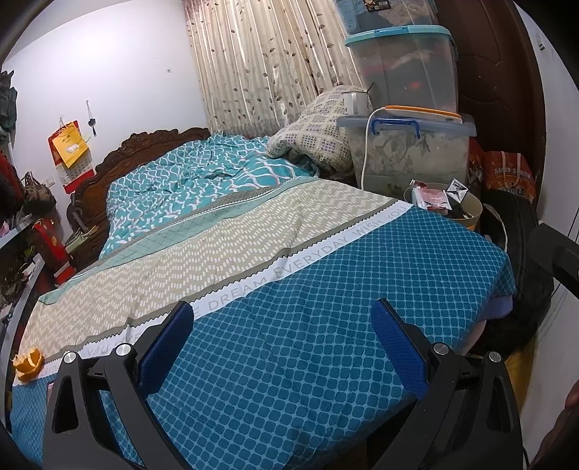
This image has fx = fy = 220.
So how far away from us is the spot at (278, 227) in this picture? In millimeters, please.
492 mm.

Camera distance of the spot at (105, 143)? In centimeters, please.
156.7 cm.

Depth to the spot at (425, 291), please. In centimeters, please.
24.5 cm.

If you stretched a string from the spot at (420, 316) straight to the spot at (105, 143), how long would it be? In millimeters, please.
2665 mm.

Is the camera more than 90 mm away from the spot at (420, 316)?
Yes.

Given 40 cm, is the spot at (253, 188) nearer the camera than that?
No.

